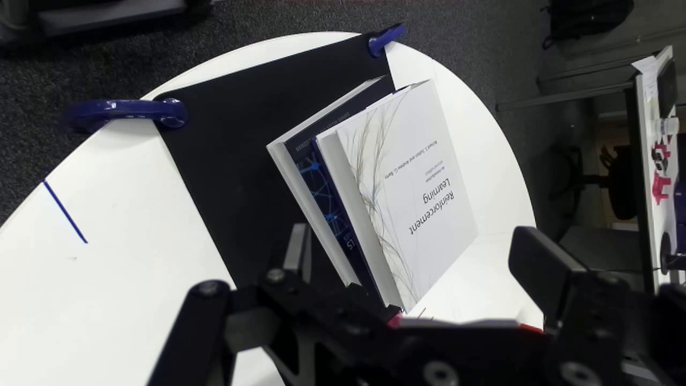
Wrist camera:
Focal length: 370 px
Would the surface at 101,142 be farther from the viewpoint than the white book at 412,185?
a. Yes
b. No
b
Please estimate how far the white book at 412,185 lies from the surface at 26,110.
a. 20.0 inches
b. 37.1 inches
b
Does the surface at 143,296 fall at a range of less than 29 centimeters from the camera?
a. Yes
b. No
b
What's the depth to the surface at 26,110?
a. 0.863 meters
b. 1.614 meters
a
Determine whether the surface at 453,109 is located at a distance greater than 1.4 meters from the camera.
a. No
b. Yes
a
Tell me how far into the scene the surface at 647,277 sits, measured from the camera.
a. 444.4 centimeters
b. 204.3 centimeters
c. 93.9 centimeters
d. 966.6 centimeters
b
